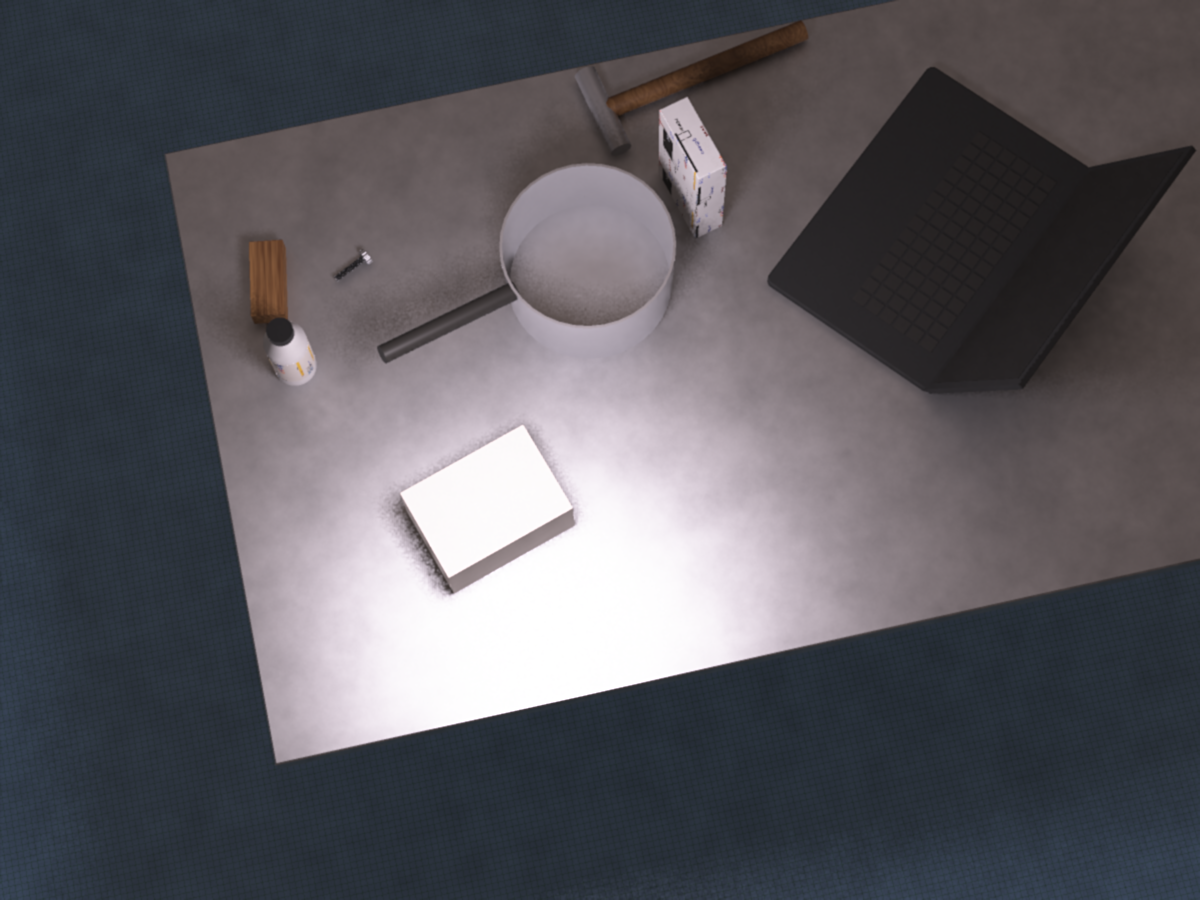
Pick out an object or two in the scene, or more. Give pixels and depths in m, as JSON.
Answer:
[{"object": "pot", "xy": [575, 265], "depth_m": 2.760}, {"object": "bottle", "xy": [289, 352], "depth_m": 2.635}]

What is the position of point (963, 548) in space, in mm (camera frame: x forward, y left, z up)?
(2659, -413, -112)

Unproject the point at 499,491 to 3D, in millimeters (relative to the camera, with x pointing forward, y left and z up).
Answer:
(2604, 112, -46)

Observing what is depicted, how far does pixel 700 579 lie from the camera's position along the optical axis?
265.4 cm

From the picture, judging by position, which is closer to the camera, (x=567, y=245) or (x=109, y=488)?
(x=567, y=245)

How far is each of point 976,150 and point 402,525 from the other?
81.2 cm

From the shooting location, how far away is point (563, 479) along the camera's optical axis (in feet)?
8.827

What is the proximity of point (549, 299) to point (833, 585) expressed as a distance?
47.2 centimetres

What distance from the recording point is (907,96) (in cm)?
280.4

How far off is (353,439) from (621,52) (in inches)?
48.34

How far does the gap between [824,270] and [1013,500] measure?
0.347 m

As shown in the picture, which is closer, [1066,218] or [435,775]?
[1066,218]

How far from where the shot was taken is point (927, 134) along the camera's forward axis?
2.790 m

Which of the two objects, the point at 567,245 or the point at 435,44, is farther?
the point at 435,44

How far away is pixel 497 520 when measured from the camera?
259.5cm

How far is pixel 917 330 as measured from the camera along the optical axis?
272.0cm

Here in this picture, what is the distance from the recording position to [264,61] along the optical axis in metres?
3.727

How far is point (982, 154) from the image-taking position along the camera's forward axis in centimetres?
278.0
